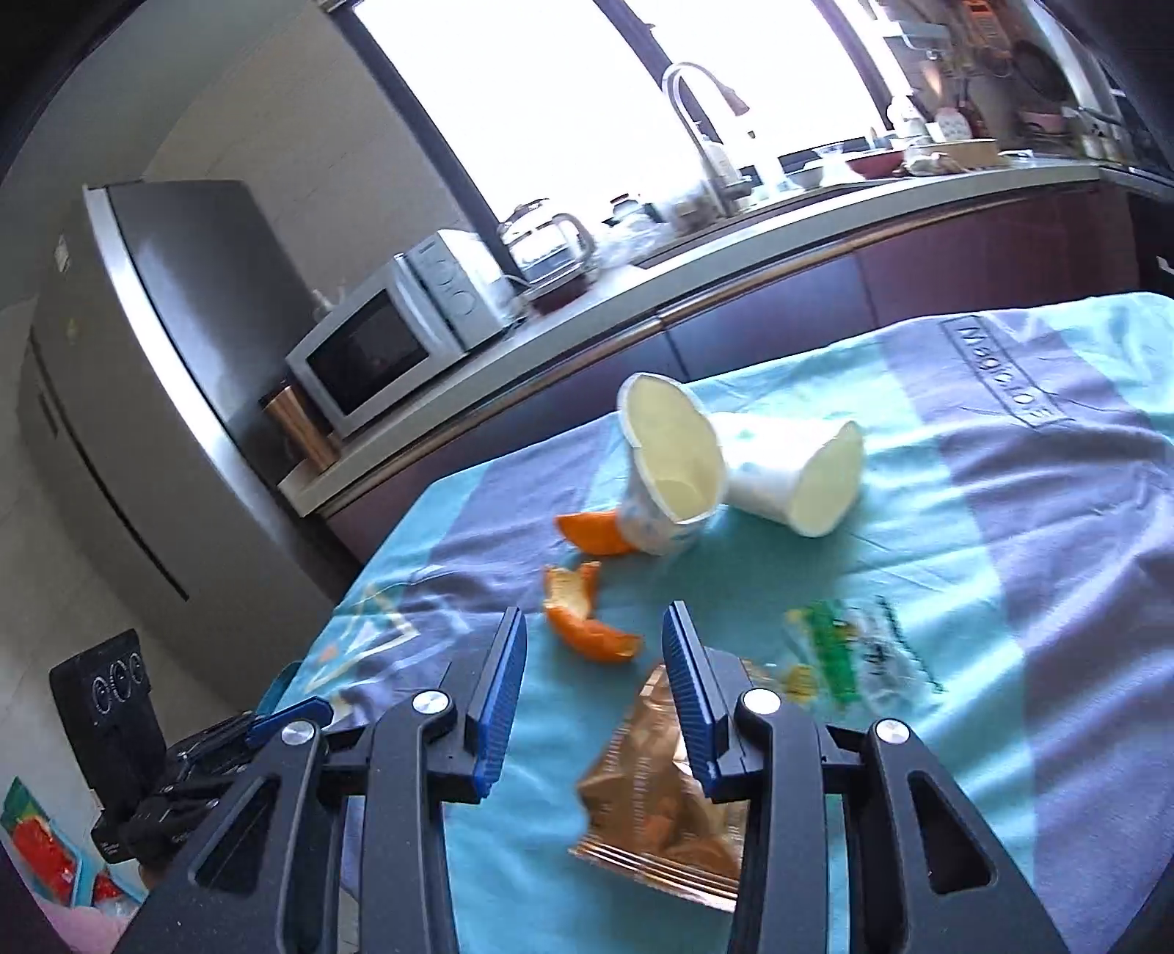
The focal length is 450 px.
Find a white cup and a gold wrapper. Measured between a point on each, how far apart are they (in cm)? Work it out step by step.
White cup: at (674, 492), depth ~ 19.3 cm
Gold wrapper: at (654, 826), depth ~ 11.4 cm
Offset across the image ~ 10.8 cm
Depth offset = 19.3 - 11.4 = 7.9 cm
Distance = sqrt(offset across the image**2 + depth offset**2) = sqrt(10.8**2 + 7.9**2) = 13.4 cm
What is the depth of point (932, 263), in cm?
50.4
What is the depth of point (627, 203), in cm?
95.4
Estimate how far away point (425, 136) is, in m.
0.872
